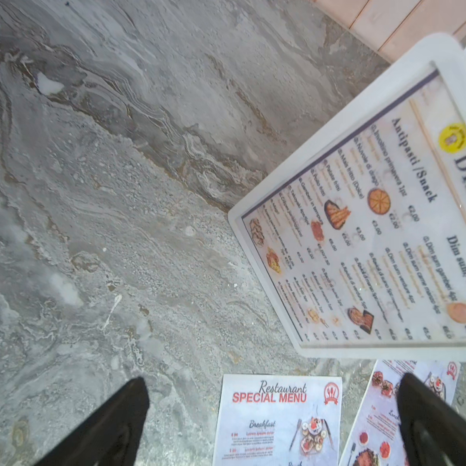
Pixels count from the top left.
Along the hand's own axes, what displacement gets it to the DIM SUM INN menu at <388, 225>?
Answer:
Approximately 77mm to the right, 18mm up and 93mm forward.
